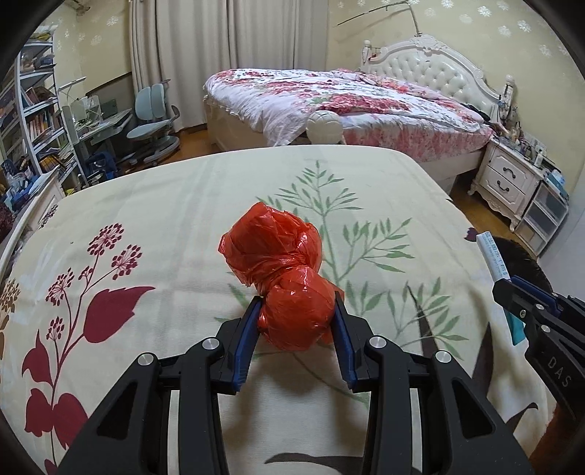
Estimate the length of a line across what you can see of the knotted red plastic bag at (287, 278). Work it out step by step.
True size ≈ 6.8 cm
Edges: (251, 207), (318, 339)
Apparent size = √((318 - 251)² + (339 - 207)²) = 148 px
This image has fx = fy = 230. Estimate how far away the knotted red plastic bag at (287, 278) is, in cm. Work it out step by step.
Distance = focal length × true size / apparent size = 230 × 6.8 / 148 = 10.6 cm
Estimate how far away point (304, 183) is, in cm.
25.1
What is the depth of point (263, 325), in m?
0.098
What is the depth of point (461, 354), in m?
0.114
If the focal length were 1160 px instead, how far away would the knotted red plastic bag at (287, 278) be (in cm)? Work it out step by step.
Distance = focal length × true size / apparent size = 1160 × 6.8 / 148 = 53.3 cm
